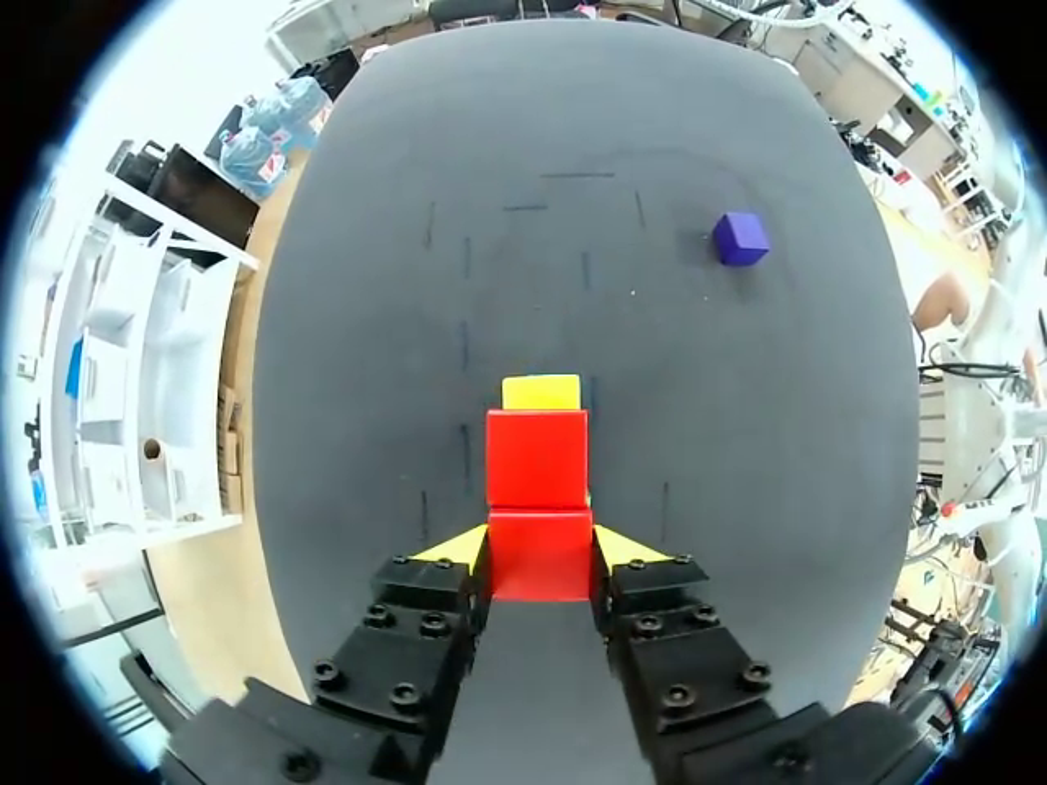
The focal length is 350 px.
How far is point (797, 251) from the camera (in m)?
0.218
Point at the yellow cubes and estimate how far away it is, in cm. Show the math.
Location: (540, 394)
Opposite edges: (503, 392), (579, 392)
Span in pixels = 579 - 503 = 76 px
True span ~ 3.0 cm
Depth = focal length * true span / span in pixels = 350 * 3.0 / 76 = 13.8 cm
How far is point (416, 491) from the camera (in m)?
0.223
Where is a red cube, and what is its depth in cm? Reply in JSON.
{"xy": [540, 558], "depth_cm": 9.8}
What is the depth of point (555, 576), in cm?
9.8
